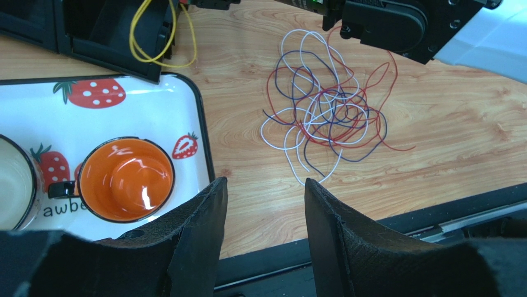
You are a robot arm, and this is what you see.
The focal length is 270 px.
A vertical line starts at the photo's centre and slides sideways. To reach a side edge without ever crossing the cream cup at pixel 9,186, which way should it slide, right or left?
Right.

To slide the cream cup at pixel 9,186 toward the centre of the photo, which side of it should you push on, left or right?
Left.

